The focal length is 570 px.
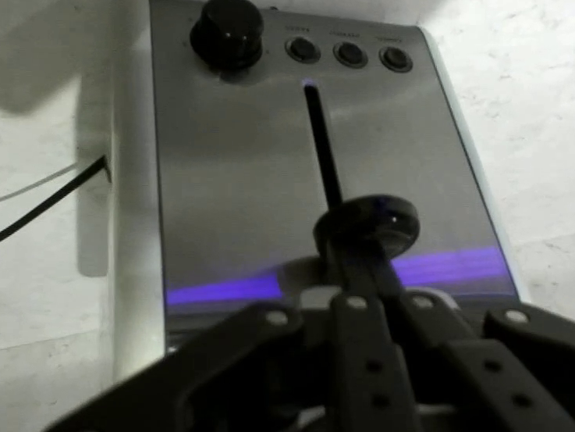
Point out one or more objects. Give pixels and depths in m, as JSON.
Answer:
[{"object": "dial", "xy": [228, 30], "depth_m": 0.216}, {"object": "round black lever knob", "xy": [399, 219], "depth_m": 0.164}]

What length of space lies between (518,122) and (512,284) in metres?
0.219

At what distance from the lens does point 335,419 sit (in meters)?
0.088

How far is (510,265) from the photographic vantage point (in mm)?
220

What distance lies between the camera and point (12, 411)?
0.614 metres

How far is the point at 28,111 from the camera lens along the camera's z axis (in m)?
0.314

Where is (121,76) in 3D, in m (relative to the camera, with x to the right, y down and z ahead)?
(-0.067, -0.056, 0.226)

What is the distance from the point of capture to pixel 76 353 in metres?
0.636

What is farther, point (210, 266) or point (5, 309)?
point (5, 309)

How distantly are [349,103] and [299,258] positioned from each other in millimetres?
73

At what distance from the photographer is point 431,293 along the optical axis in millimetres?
133

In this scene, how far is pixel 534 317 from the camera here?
0.123 meters

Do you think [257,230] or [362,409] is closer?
[362,409]

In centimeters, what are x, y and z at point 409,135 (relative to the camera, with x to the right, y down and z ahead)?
(4.9, -3.3, 23.8)

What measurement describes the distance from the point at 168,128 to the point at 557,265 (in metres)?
0.490

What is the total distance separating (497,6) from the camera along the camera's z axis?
1.003ft

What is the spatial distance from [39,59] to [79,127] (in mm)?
56

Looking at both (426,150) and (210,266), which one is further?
(426,150)
